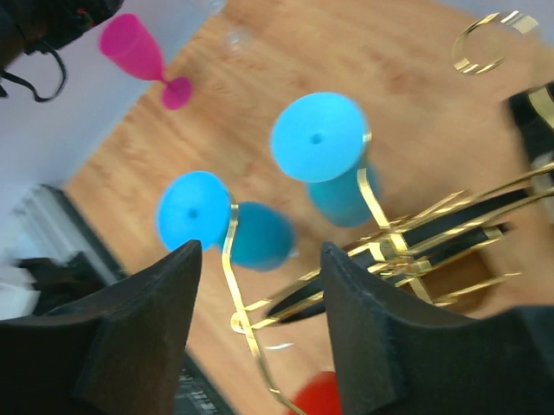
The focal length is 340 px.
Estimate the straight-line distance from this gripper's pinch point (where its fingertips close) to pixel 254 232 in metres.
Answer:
0.206

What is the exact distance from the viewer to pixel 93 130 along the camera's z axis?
74.8 cm

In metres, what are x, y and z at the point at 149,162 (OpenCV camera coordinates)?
(-0.245, -0.085, 0.659)

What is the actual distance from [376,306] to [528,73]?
1.911 ft

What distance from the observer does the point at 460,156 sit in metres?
0.488

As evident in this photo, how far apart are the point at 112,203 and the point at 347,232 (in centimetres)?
45.5

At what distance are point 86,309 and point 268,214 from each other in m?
0.310

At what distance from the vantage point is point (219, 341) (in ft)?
1.707

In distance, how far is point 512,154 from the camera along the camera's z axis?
467 millimetres

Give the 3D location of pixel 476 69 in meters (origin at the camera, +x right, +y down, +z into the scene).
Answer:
(0.309, -0.208, 0.510)

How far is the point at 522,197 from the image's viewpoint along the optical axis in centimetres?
21.1

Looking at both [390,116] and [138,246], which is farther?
[138,246]

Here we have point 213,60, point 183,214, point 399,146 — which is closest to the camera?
point 183,214

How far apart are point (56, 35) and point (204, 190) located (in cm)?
26.2

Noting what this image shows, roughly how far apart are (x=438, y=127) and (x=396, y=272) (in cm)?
37.5

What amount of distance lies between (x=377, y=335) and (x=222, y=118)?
2.000 feet

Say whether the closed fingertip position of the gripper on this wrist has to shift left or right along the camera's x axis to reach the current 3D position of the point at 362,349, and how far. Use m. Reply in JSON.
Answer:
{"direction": "right", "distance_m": 0.028}

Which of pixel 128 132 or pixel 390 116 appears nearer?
pixel 390 116

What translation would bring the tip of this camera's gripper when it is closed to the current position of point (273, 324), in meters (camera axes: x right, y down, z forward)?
(0.006, 0.071, 0.105)

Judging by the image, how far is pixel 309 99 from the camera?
27.3 centimetres

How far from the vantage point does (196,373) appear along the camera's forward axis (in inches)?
20.41

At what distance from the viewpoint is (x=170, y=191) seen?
12.02 inches

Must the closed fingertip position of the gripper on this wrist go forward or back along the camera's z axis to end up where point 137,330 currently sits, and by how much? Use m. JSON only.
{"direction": "back", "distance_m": 0.070}

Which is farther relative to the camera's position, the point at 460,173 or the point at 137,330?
the point at 460,173

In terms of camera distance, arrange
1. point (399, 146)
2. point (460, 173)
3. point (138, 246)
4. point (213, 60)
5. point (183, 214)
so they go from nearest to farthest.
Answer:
point (183, 214) < point (460, 173) < point (399, 146) < point (138, 246) < point (213, 60)

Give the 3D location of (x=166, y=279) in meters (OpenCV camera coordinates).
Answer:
(-0.032, 0.022, 0.100)

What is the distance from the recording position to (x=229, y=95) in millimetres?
644
